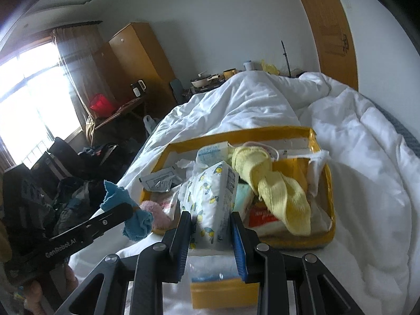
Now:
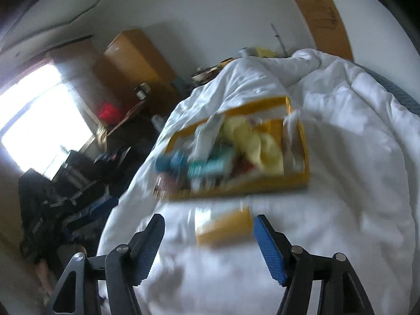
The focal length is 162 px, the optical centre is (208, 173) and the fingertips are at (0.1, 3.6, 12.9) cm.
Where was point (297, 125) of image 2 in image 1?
[324, 169]
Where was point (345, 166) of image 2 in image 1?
[359, 218]
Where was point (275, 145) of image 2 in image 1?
[304, 195]
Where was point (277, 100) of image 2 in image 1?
[297, 131]
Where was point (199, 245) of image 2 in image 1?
[195, 305]
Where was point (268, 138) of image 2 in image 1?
[296, 185]
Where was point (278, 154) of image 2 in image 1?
[307, 207]
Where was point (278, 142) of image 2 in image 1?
[304, 190]
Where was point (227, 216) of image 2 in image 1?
[231, 275]
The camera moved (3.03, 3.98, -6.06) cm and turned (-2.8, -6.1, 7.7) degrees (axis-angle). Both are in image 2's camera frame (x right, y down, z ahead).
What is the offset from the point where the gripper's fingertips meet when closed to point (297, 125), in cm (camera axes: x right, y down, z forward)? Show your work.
Same point in image 1: (324, 169)
Lens distortion: too large to triangulate
Depth by eye ≈ 21.9 cm
Right of the camera ≈ 14.0 cm
Down from the camera ≈ -7.6 cm
Offset = (right, down, depth) - fingertips = (14.0, -7.6, 21.9) - (0.1, 3.6, 12.9) = (13.9, -11.2, 9.0) cm
Would the fingertips close on that exact spot? no
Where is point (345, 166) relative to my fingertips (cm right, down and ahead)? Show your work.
Same point in image 1: (359, 218)
Lens distortion: too large to triangulate
Depth by eye ≈ 19.9 cm
Right of the camera ≈ 22.8 cm
Down from the camera ≈ -1.2 cm
Offset = (right, down, depth) - fingertips = (22.8, -1.2, 19.9) - (0.1, 3.6, 12.9) = (22.7, -4.8, 7.0) cm
Would the fingertips close on that exact spot? no
